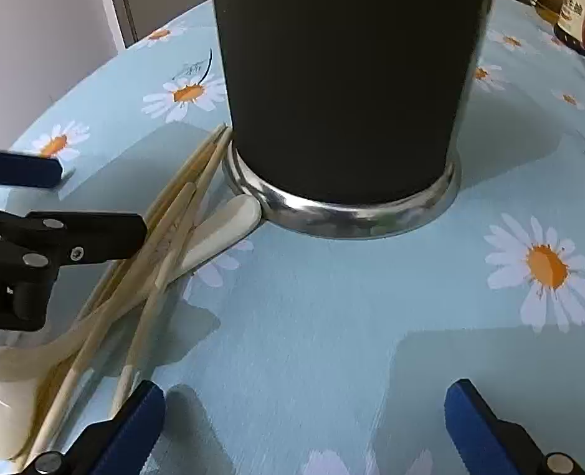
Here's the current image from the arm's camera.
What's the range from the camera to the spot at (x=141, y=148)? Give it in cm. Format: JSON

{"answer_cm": 20.2}

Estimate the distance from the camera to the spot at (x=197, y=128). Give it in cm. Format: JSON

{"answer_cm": 20.9}

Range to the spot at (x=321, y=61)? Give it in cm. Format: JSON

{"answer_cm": 11.0}

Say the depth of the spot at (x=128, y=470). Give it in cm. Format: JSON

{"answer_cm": 7.8}

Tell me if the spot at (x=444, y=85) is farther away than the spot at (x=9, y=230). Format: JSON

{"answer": true}

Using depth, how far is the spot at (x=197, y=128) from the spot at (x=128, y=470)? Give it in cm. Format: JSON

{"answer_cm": 17.9}

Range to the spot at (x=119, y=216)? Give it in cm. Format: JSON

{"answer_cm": 13.2}

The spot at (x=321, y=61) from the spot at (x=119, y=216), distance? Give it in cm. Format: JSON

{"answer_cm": 8.9}

